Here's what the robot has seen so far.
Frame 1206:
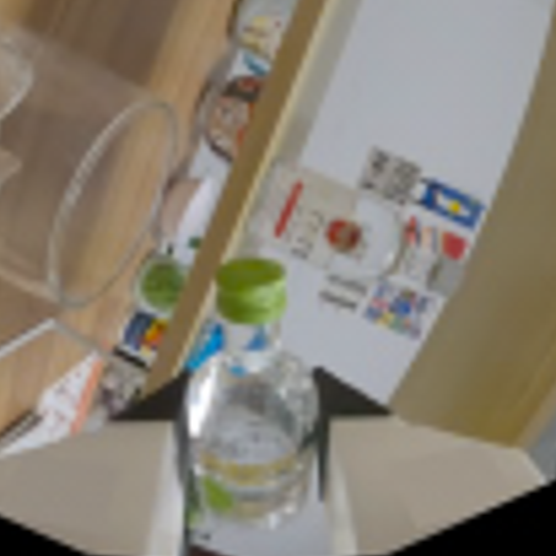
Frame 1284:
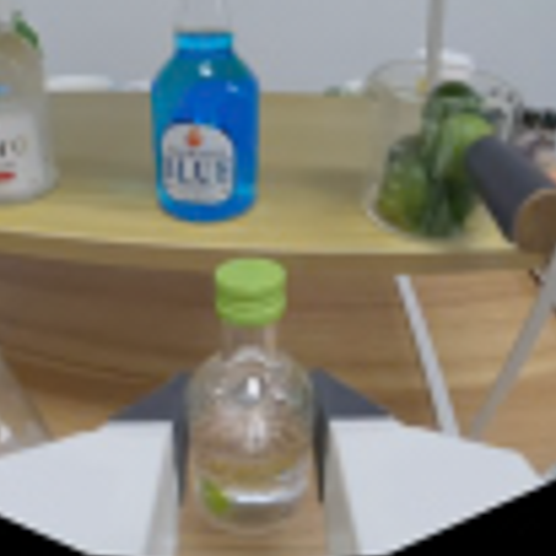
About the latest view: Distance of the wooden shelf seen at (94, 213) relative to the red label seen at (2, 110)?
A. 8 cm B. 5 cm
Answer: B
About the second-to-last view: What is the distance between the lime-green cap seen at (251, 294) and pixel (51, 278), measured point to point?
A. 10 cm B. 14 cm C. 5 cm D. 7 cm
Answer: C
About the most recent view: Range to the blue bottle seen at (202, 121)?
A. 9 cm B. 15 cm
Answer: B
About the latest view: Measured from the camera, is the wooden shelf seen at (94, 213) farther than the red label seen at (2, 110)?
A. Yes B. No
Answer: A
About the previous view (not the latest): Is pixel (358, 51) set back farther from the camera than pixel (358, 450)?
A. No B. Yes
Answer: B
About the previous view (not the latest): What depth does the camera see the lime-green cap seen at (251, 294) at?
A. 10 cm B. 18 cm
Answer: A
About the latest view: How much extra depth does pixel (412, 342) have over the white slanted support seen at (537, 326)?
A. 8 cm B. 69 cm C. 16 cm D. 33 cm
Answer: C
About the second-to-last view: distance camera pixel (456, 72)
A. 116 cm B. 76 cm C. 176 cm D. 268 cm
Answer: C
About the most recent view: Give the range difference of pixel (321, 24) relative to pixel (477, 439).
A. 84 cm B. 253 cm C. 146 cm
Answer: C
